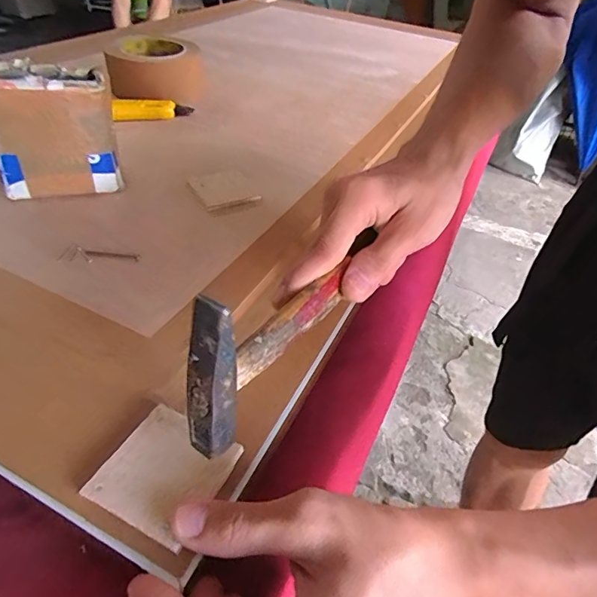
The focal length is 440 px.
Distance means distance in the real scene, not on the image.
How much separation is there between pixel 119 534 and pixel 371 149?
42.2 cm

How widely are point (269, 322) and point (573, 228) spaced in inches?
15.30

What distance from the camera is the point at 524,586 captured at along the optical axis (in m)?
0.172

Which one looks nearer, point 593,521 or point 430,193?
point 593,521

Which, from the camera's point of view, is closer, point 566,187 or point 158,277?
point 158,277

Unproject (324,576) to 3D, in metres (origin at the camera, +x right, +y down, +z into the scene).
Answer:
(0.009, 0.099, 0.163)

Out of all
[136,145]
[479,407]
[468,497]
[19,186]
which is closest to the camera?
[19,186]

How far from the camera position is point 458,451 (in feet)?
3.511

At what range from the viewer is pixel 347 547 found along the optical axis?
165 mm

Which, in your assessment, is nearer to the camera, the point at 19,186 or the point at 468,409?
the point at 19,186

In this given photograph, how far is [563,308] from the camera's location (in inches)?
17.29

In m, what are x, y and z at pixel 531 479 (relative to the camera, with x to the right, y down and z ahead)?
(0.322, 0.248, 0.616)

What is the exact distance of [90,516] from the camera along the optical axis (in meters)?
0.195

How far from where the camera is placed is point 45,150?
1.104 feet

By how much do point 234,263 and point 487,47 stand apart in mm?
258

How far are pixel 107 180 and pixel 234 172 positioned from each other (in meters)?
0.112

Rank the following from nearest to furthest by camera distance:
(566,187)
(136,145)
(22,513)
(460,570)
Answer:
(460,570), (22,513), (136,145), (566,187)

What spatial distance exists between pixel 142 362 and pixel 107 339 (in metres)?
0.031

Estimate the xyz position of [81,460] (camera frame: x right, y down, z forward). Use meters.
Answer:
(-0.102, 0.075, 0.212)

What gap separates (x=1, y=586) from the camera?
0.197 metres

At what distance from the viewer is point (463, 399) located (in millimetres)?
1185

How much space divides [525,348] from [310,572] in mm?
393

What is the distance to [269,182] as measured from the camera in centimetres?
40.9
